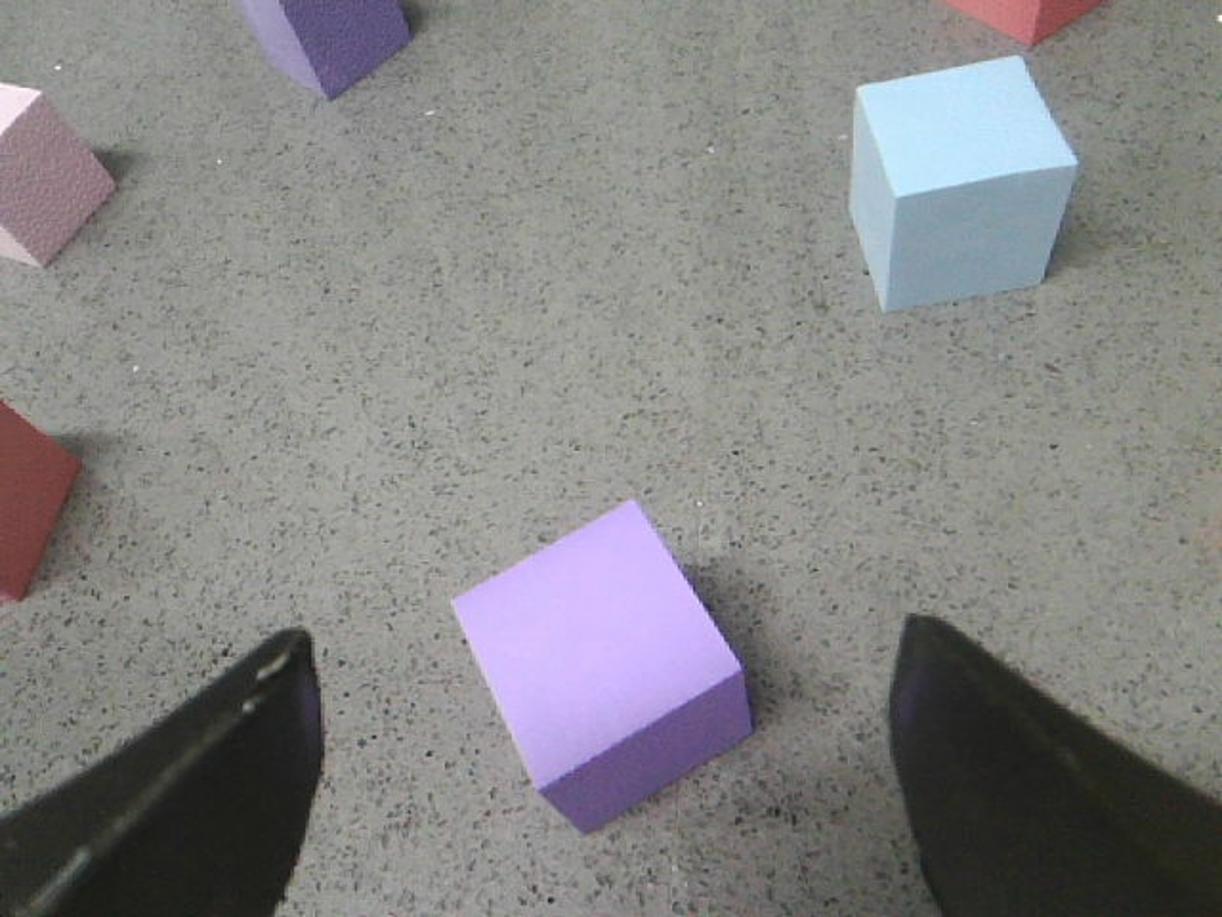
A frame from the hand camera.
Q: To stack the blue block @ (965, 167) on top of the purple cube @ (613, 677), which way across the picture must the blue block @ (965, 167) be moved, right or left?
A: left
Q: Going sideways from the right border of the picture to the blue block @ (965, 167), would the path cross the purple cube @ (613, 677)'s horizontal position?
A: no
